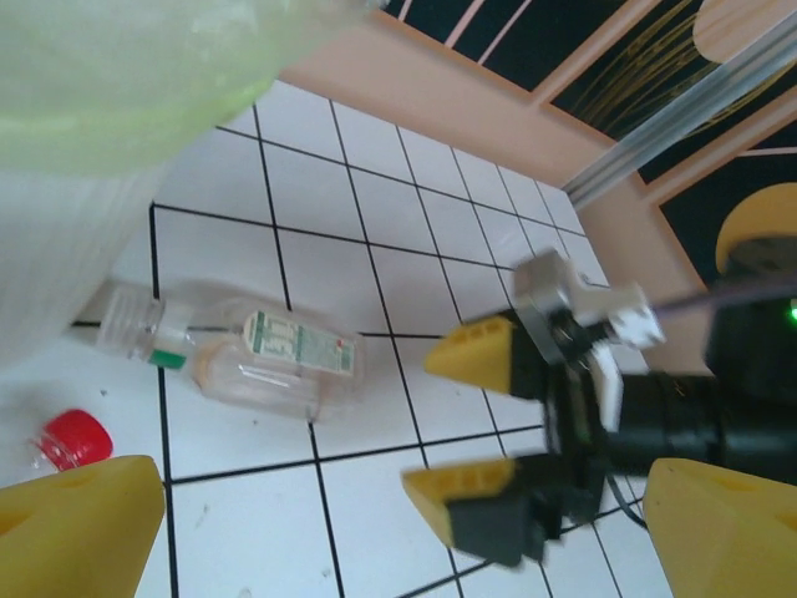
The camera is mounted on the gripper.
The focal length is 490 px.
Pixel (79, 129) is 20.0 centimetres above the countertop.
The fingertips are 23.6 centimetres off the countertop.
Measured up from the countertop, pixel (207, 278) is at 0.0 centimetres.
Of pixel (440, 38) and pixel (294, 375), pixel (440, 38) is higher.
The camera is 31.3 centimetres above the countertop.
